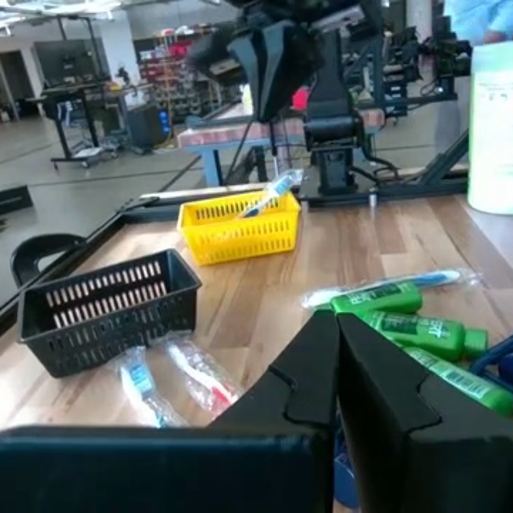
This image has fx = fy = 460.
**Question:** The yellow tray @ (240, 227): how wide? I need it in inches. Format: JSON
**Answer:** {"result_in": 5.7}

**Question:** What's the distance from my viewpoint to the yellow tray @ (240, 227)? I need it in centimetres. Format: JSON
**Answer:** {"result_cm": 56.9}

